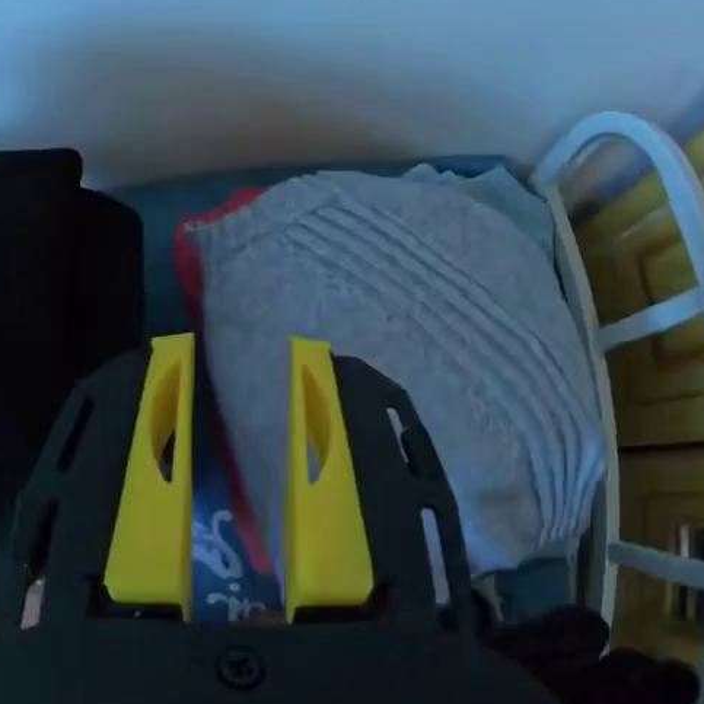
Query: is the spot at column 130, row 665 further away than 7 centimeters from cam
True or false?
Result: false
